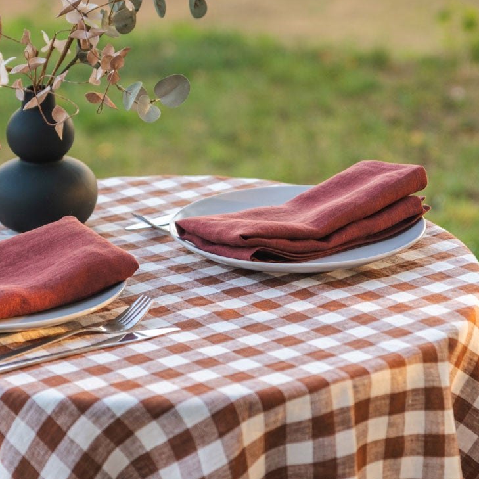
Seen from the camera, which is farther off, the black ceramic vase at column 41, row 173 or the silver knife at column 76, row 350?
The black ceramic vase.

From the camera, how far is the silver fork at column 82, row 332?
Approximately 1.8 meters.

